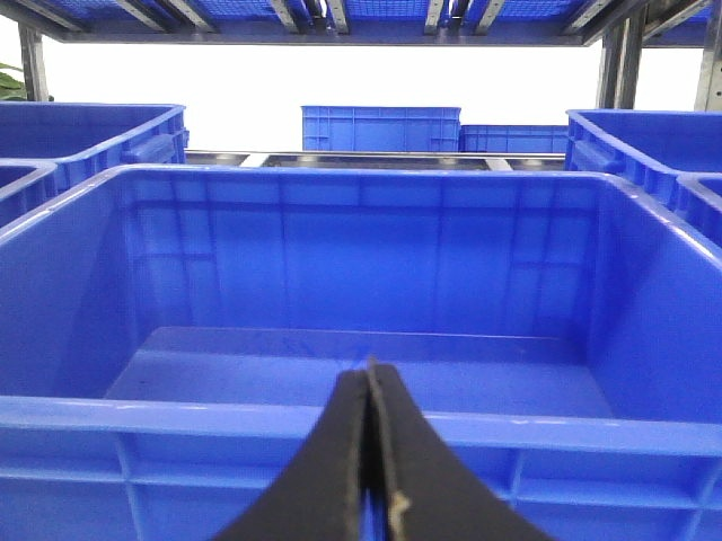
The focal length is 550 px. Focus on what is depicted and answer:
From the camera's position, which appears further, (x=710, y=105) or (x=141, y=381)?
(x=710, y=105)

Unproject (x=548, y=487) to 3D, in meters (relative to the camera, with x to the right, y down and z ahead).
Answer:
(0.067, 0.081, 0.197)

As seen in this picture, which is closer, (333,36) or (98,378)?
(98,378)

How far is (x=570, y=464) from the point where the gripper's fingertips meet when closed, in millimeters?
110

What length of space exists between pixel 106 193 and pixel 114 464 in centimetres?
29.9

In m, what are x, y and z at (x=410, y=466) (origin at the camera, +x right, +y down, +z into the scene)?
(0.007, 0.029, 0.077)

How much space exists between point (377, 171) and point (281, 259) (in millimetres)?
118

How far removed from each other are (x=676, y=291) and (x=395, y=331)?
248mm

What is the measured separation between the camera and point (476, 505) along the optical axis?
0.221ft

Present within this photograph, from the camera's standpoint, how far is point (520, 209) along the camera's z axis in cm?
47.4

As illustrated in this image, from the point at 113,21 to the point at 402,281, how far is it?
2.003 m

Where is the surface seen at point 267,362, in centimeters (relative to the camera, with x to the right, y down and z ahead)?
(-7.9, 9.2, 48.9)

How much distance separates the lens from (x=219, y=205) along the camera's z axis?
48.6 centimetres

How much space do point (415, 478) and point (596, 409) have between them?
410mm

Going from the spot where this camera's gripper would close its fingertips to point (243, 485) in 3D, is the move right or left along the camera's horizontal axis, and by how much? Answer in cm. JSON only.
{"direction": "left", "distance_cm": 4.4}

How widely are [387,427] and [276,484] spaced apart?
21 mm

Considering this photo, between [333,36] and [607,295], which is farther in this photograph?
[333,36]

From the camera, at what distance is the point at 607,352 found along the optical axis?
444mm

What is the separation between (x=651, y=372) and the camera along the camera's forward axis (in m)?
0.374

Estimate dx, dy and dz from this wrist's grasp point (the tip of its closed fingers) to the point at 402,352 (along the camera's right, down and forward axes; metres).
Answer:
(0.037, 0.054, 0.386)

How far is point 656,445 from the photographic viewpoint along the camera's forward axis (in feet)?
0.593

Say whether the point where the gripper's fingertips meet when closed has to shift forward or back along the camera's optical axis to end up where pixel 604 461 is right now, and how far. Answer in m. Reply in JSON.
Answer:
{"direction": "forward", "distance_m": 0.073}

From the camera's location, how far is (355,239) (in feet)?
1.613

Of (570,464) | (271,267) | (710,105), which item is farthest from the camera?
(710,105)

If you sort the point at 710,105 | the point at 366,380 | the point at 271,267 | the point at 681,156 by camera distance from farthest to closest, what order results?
the point at 710,105, the point at 681,156, the point at 271,267, the point at 366,380

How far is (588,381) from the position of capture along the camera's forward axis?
0.465m

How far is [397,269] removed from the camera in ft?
1.646
